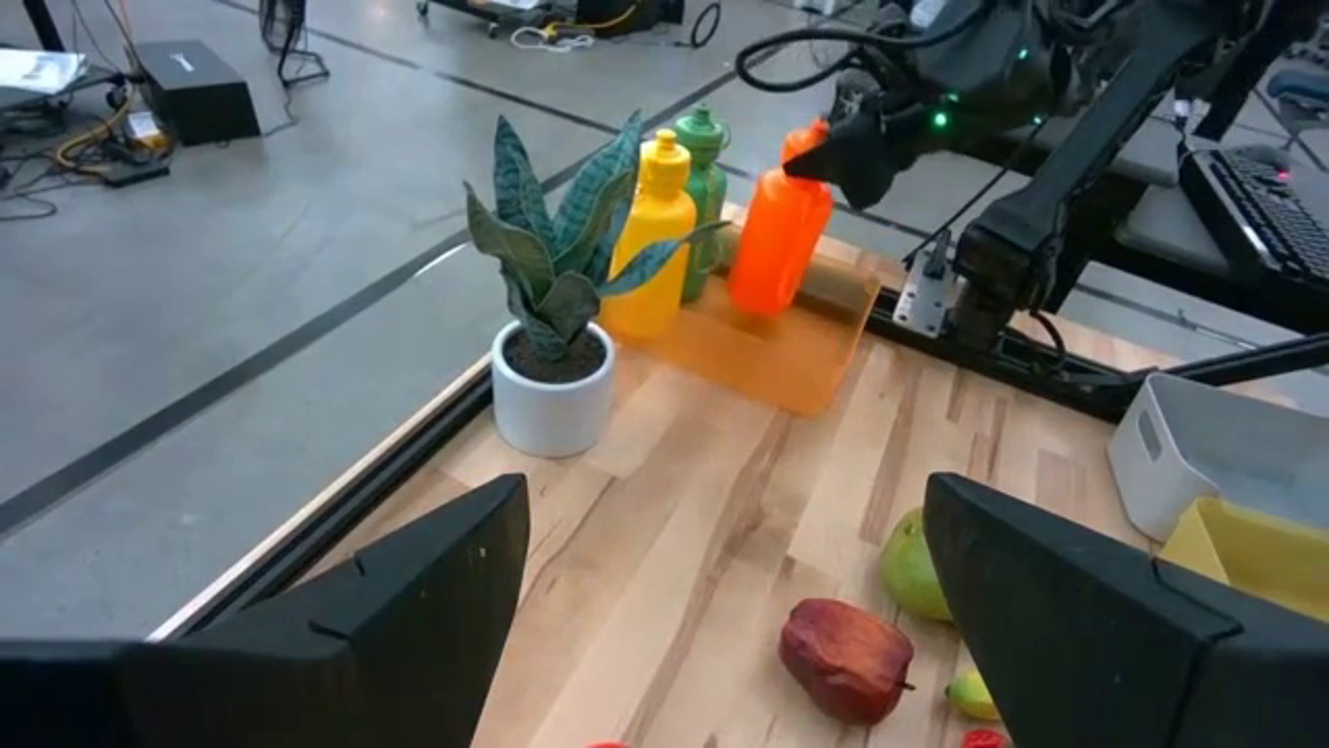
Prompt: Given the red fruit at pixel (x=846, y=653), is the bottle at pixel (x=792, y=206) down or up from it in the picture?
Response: Up

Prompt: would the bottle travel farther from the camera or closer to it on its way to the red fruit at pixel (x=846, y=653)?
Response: Closer

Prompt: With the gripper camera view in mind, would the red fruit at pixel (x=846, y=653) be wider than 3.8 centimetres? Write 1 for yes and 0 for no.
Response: 1

